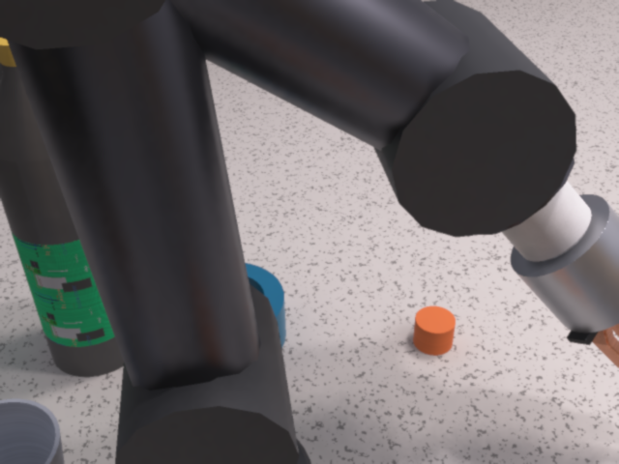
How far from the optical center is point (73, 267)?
590 millimetres

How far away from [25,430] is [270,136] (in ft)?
2.00

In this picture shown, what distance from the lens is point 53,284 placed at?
59.8cm

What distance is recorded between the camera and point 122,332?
39.2cm

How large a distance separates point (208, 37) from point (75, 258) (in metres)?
0.33

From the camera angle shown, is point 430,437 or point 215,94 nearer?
point 430,437

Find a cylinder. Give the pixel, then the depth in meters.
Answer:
(433, 331), 0.664 meters

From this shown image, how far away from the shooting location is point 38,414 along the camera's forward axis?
1.668ft

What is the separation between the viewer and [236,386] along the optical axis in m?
0.41

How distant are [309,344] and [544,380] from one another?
0.726 feet

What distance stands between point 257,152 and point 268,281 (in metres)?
0.35

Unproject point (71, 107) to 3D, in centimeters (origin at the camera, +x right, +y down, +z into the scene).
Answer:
(-10.1, -5.3, 30.2)

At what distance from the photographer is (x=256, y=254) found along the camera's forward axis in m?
0.81

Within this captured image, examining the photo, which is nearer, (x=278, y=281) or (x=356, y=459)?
(x=356, y=459)

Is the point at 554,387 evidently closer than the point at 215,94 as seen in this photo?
Yes

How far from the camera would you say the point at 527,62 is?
404mm

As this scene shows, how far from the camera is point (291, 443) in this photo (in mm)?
421

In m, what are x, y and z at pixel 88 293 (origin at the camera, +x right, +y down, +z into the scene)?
(-0.190, 0.053, 0.610)
